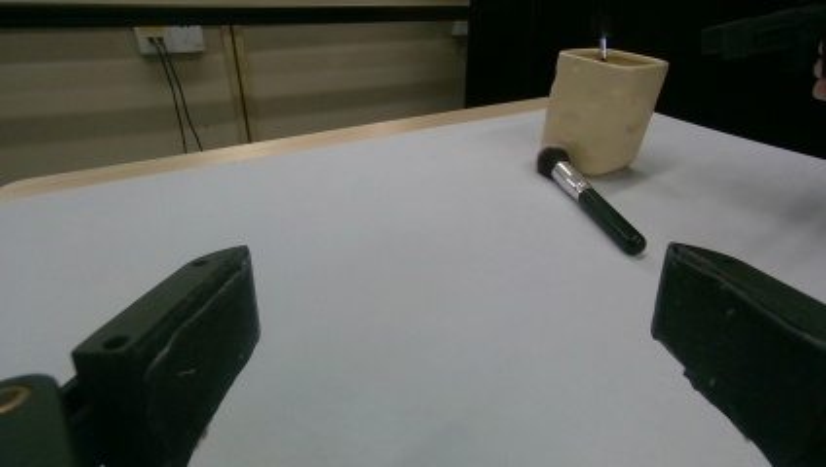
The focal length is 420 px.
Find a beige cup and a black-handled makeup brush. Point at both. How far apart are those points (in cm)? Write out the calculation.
Beige cup: at (602, 92), depth: about 38.2 cm
Black-handled makeup brush: at (554, 168), depth: about 41.1 cm
Difference across the image: about 7.3 cm
Depth difference = 41.1 - 38.2 = 2.9 cm
Distance = sqrt(difference across the image^2 + depth difference^2) = sqrt(7.3^2 + 2.9^2) = 7.9 cm
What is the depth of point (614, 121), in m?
0.390
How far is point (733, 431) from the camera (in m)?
0.197
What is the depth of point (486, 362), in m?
0.224
